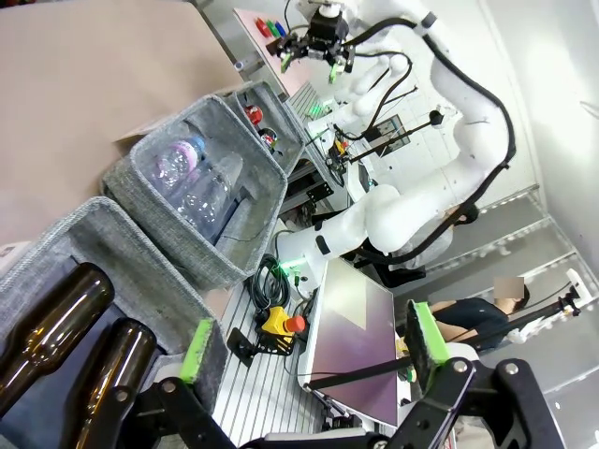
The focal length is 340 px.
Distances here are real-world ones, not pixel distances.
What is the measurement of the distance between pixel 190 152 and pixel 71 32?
30.1 centimetres

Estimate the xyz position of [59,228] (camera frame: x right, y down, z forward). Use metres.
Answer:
(-0.207, -0.001, 0.242)

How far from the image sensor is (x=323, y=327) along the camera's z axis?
0.97 metres

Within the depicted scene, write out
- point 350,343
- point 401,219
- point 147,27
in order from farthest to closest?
point 350,343
point 401,219
point 147,27

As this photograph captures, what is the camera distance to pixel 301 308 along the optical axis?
3.291 feet

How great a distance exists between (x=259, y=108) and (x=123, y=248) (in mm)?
686

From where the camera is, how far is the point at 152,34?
0.60 m

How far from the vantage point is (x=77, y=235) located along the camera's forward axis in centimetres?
31.2

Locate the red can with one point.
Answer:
(254, 114)

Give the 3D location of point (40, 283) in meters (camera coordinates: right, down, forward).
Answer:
(-0.258, 0.054, 0.266)

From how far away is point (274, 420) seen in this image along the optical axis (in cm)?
70.3

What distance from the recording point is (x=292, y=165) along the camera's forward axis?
782 mm

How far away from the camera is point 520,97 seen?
8.026ft

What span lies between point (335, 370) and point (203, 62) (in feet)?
2.95

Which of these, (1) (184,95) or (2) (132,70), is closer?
(2) (132,70)

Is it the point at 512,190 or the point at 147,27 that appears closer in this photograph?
the point at 147,27

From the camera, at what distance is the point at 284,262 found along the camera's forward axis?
0.97 meters

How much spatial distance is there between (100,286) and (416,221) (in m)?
0.72
